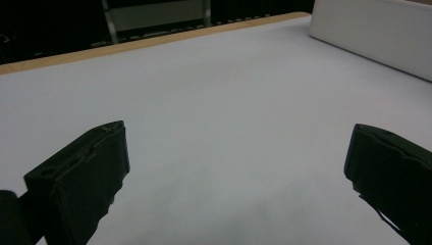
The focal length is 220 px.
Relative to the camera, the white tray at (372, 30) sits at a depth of 0.364 metres.
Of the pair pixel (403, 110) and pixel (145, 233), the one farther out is pixel (403, 110).
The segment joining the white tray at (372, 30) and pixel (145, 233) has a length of 0.438 metres.
